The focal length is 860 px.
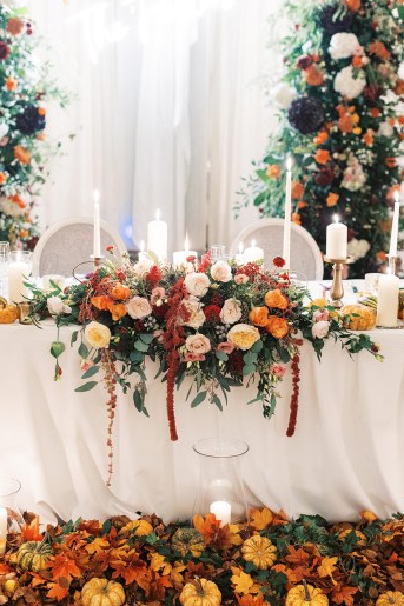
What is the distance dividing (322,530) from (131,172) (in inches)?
123

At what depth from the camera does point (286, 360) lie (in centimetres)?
262

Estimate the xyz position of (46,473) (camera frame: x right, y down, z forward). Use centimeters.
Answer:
(-50, 55, 274)

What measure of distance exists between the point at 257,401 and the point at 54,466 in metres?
0.68

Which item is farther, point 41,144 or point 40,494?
point 41,144

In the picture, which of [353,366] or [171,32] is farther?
[171,32]

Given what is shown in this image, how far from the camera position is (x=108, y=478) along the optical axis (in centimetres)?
269

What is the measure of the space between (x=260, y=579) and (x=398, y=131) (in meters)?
3.30

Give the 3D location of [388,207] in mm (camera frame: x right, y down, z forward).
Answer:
(1074, -550, 4976)

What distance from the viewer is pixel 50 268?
12.5 feet

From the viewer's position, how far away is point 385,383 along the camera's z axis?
269 cm

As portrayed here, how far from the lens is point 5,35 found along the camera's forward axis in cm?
460

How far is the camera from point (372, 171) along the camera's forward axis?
16.2 ft

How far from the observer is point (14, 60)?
4.64 m

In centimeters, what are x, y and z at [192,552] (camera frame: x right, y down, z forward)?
(-3, 75, 257)

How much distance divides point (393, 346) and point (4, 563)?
4.46ft

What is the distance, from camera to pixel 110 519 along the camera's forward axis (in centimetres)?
273

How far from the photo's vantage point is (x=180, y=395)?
106 inches

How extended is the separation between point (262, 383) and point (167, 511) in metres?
0.55

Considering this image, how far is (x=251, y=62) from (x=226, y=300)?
303cm

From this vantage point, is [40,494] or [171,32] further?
[171,32]
